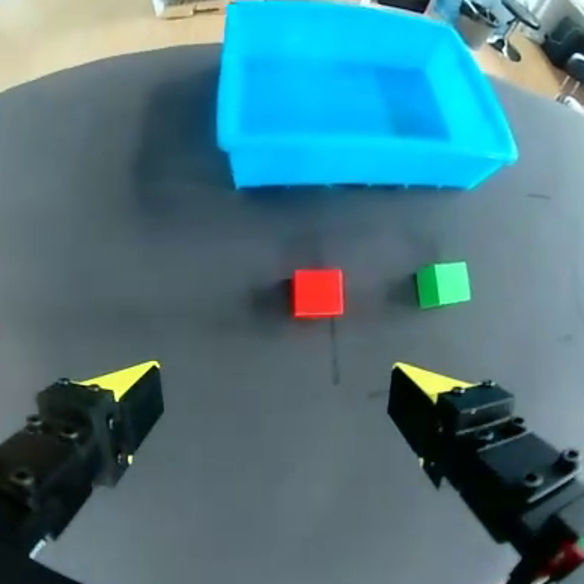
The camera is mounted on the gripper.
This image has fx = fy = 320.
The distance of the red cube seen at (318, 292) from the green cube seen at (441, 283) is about 9 cm.
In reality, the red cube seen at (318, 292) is 3 cm wide.
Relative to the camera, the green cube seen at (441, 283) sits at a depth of 20 cm.
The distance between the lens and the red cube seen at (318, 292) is 20 cm.
